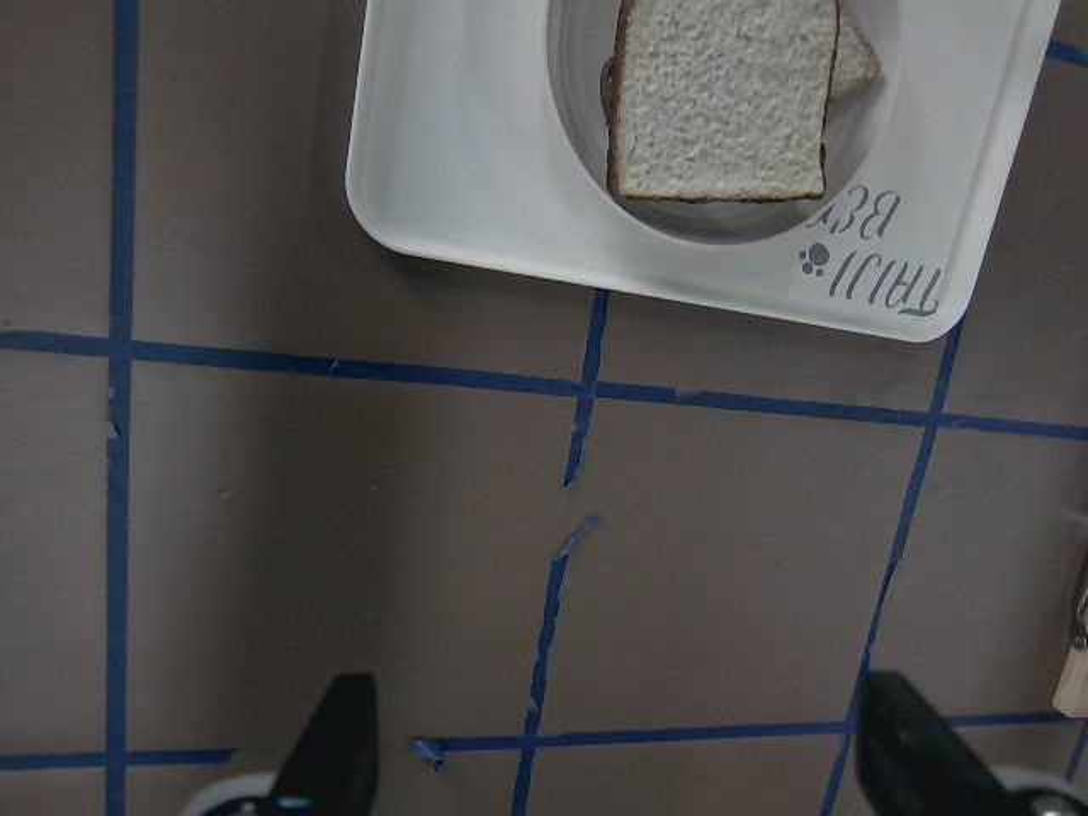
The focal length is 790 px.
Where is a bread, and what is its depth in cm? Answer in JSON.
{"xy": [719, 80], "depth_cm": 39.4}
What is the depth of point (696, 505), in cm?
48.7
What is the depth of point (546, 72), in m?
0.40
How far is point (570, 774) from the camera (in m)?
0.52
